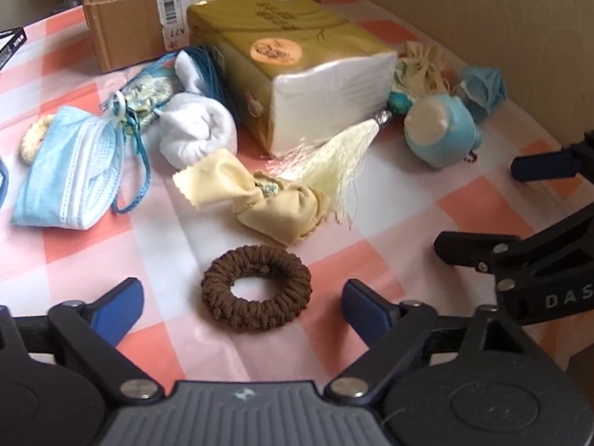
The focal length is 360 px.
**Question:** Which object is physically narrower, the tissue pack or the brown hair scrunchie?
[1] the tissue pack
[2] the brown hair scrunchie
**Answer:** 2

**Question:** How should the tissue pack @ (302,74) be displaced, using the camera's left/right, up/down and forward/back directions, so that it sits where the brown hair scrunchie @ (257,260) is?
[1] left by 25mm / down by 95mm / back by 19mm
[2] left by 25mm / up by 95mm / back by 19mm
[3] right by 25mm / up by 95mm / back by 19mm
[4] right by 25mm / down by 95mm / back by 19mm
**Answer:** 1

